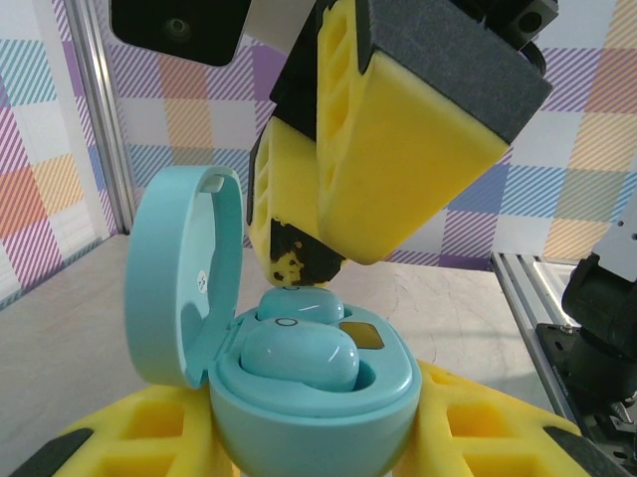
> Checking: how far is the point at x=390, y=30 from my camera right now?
7.6 centimetres
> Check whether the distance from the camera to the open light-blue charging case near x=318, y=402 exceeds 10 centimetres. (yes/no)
no
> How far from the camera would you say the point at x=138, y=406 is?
6.6 centimetres
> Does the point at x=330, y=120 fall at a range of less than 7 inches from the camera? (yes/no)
yes
